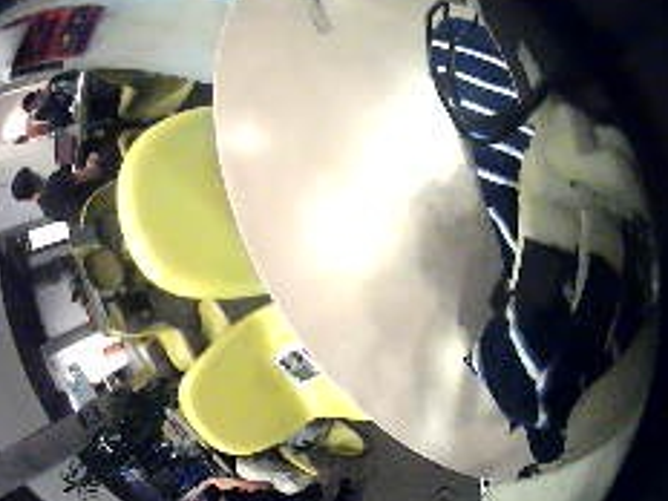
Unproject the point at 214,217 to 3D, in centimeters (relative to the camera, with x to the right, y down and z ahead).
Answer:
(-22.7, -7.3, 38.1)

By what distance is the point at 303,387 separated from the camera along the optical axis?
2.280 feet

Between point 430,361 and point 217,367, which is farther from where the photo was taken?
point 217,367

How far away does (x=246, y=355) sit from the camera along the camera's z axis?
24.56 inches

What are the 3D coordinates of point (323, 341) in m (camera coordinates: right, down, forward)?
(-0.009, 0.108, 0.245)

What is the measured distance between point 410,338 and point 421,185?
0.458ft

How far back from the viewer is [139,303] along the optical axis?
2.244 meters

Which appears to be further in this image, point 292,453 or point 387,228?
point 292,453

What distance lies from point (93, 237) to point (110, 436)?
4367mm

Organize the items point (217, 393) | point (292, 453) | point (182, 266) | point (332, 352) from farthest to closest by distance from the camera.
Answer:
1. point (292, 453)
2. point (217, 393)
3. point (182, 266)
4. point (332, 352)

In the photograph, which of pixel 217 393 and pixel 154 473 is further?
pixel 154 473

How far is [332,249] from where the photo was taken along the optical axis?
8.74 inches

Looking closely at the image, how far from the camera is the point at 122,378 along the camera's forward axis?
11.043 feet

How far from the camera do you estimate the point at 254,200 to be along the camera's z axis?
24.9cm

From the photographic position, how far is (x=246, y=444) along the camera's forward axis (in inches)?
18.76

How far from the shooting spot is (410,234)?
0.191 meters

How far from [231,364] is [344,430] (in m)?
1.098

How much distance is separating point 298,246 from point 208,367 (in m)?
0.544

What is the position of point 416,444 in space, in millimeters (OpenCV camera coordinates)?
(128, 243, 211)

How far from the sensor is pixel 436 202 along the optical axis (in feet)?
0.584

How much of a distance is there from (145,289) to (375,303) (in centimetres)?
343.7

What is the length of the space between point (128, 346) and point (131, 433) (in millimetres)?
2740

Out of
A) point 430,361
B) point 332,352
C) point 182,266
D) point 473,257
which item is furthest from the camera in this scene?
point 182,266
